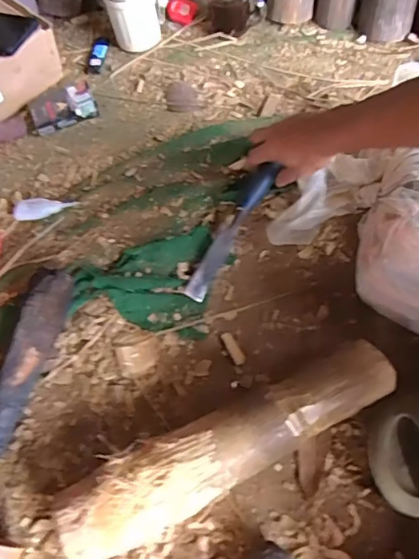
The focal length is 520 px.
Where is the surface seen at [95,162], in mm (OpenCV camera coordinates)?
(-168, -175, 750)

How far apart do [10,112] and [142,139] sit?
20.8 cm

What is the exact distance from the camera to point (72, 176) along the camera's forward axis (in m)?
0.74

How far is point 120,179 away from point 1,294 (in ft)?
0.72

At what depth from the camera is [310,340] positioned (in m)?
0.64

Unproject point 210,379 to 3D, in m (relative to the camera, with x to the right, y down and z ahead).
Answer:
(0.000, 0.111, 0.625)

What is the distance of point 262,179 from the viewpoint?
2.201ft

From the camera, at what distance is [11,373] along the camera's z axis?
22.95 inches

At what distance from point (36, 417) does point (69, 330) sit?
0.10 m

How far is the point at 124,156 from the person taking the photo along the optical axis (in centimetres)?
75.2

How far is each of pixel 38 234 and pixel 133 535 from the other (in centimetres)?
37.6

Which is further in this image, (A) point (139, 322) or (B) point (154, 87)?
(B) point (154, 87)

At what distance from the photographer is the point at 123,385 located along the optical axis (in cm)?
62.2

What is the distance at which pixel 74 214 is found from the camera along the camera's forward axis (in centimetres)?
70.0

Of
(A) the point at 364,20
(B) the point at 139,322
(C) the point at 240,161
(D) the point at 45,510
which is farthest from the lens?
(A) the point at 364,20

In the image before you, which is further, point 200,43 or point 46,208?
point 200,43

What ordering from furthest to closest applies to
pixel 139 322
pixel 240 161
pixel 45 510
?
pixel 240 161 > pixel 139 322 > pixel 45 510

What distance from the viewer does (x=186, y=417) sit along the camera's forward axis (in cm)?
61.1

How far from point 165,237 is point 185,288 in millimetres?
73

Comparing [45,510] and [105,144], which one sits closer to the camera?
[45,510]

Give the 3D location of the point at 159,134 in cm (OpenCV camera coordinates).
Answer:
(-7.7, -22.3, 77.1)

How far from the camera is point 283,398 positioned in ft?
1.80
